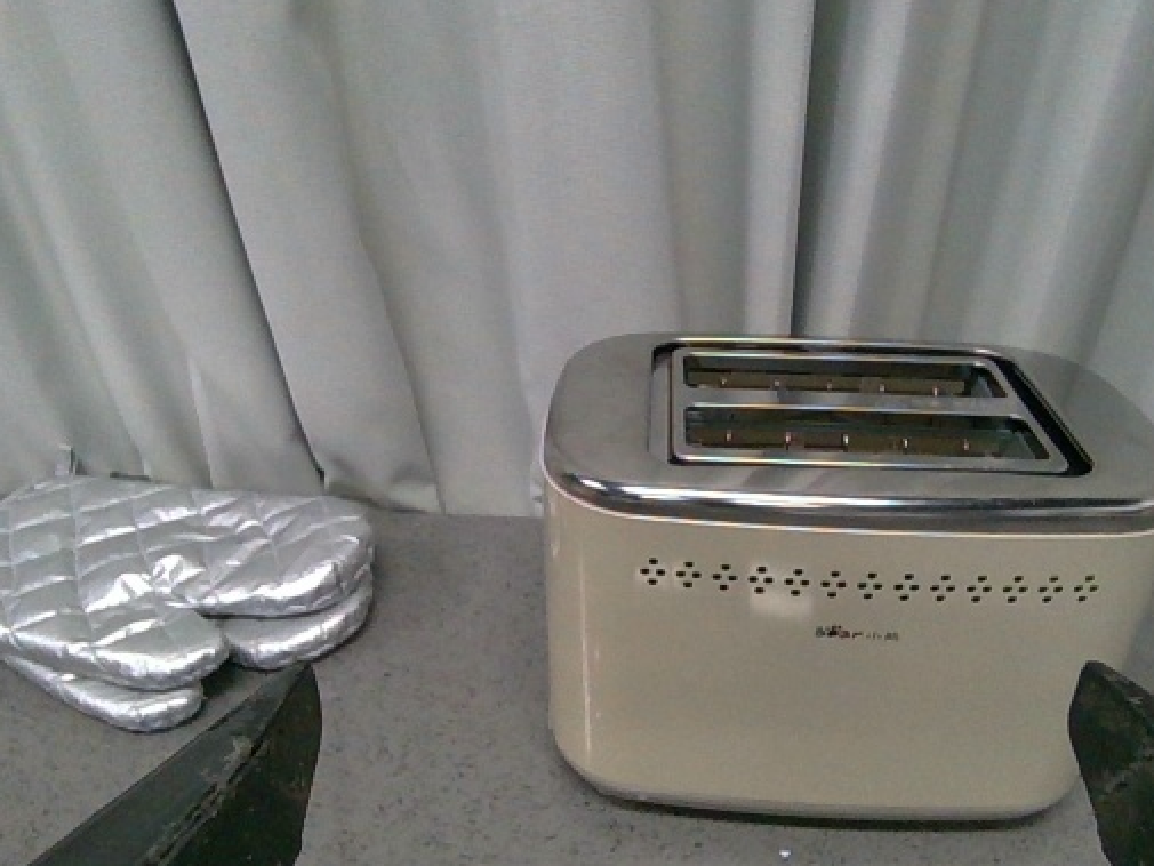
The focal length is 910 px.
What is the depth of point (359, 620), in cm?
52.7
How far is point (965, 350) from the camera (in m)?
0.444
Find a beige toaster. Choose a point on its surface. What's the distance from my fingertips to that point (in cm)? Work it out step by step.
Where the fingertips would meet: at (676, 685), depth ≈ 10.0 cm
Beige toaster: at (844, 563), depth ≈ 33.1 cm
Forward = object depth - fingertip depth = 33.1 - 10.0 = 23.1 cm
Right of the fingertips ≈ 7.9 cm
Down from the fingertips ≈ 0.7 cm
Total distance = √(forward² + right² + down²) = √(23.1² + 7.9² + 0.7²) = 24.4 cm
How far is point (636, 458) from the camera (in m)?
0.343
